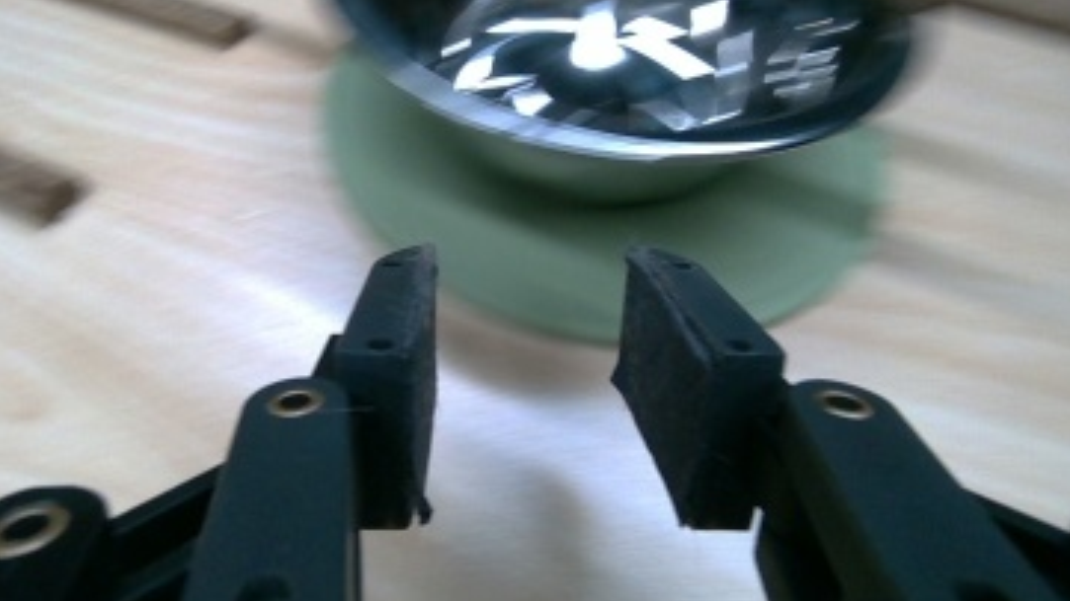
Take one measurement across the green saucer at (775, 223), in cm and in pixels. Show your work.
True size: about 13.5 cm
Edges: (339, 178), (864, 254)
Apparent size = sqrt((864 - 339)^2 + (254 - 178)^2) = 530 px
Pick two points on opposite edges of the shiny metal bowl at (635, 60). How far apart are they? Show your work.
True size: about 10.4 cm
Edges: (377, 62), (905, 62)
Apparent size = 905 - 377 = 528 px
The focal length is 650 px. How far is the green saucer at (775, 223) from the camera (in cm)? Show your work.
Depth = focal length * true size / apparent size = 650 * 13.5 / 530 = 16.6 cm
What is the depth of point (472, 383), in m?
0.140
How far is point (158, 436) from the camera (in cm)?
13.0
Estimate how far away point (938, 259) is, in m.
0.166
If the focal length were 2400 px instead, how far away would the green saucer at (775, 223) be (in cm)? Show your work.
Depth = focal length * true size / apparent size = 2400 * 13.5 / 530 = 61.1 cm
